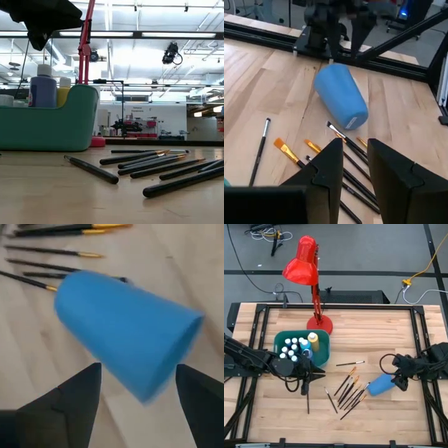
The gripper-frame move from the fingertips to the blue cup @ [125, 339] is 0.01 metres left, 0.01 metres up and 0.03 metres forward.
